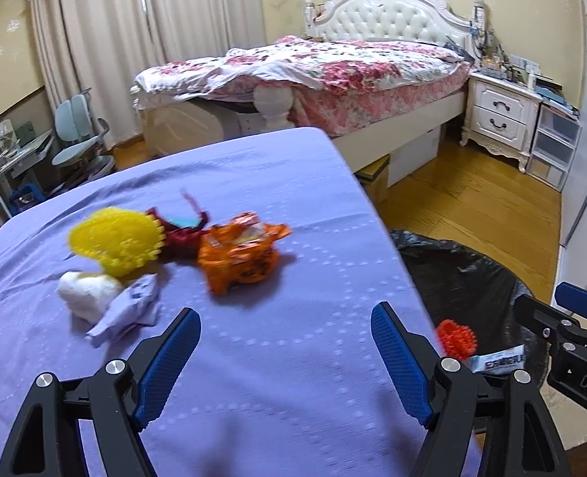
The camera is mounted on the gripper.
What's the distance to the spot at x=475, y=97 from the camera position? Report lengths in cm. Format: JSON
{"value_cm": 136.4}
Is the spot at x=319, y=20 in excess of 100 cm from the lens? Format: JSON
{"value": true}
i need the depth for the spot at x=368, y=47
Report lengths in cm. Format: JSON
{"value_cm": 148.4}
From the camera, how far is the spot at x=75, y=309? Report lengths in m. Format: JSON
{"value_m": 0.165}
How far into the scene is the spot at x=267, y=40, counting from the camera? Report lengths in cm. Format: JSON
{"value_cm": 273.4}
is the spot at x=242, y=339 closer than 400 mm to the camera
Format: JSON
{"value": true}
